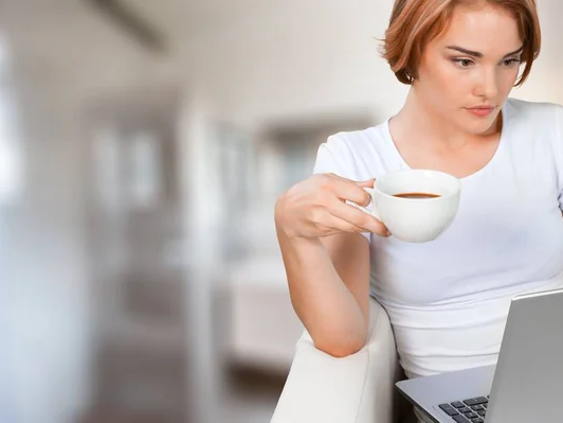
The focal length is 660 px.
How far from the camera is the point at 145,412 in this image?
2484 mm

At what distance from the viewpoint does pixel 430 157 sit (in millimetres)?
1106

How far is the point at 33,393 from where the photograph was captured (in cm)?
259

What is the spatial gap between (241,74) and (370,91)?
25.6 inches

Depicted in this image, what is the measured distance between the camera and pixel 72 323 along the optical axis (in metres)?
2.78

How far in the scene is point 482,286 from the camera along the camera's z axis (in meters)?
1.07

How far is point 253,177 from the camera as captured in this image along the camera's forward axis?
2676 millimetres

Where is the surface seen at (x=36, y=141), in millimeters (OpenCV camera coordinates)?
(-1041, -297, 2797)

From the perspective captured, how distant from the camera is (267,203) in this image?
8.82 feet

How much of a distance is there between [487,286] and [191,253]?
1.92 m

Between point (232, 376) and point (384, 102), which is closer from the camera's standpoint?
point (384, 102)

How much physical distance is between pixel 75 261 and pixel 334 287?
217 cm

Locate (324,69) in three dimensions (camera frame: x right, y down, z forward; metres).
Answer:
(0.16, -0.52, 2.43)

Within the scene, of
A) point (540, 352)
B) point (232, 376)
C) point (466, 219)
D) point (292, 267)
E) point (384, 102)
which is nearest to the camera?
point (540, 352)

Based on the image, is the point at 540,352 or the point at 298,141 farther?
the point at 298,141

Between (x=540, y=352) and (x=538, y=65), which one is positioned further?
(x=538, y=65)

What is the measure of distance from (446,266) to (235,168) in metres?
1.78

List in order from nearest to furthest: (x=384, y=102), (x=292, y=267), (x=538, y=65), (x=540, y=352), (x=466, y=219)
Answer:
(x=540, y=352), (x=292, y=267), (x=466, y=219), (x=538, y=65), (x=384, y=102)

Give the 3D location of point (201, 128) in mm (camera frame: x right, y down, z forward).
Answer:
(-341, -352, 2817)

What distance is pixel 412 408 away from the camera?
113 centimetres

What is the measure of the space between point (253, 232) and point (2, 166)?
1074 mm

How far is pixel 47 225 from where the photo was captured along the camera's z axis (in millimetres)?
2817

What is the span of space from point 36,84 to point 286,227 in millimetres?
2290
